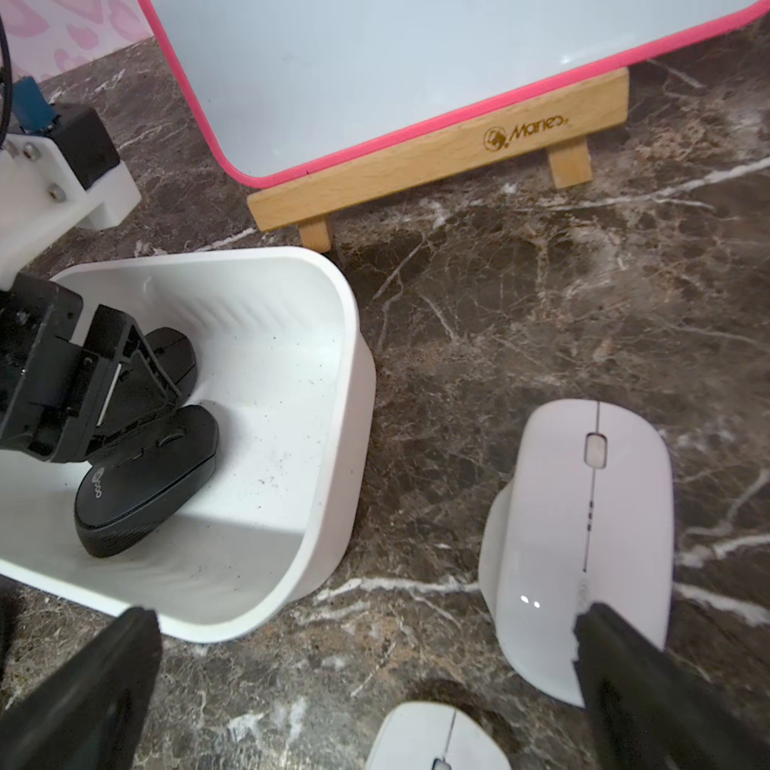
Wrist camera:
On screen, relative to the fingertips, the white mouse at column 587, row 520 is higher.
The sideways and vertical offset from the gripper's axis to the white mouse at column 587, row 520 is 8.4 centimetres to the right and 2.6 centimetres down.
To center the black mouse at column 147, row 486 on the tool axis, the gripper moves 12.0 centimetres to the left and 6.6 centimetres down.
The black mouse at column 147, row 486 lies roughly 18.8 centimetres from the fingertips.
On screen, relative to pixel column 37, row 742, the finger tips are higher.
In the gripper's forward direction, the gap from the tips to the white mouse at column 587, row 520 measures 6.2 centimetres.
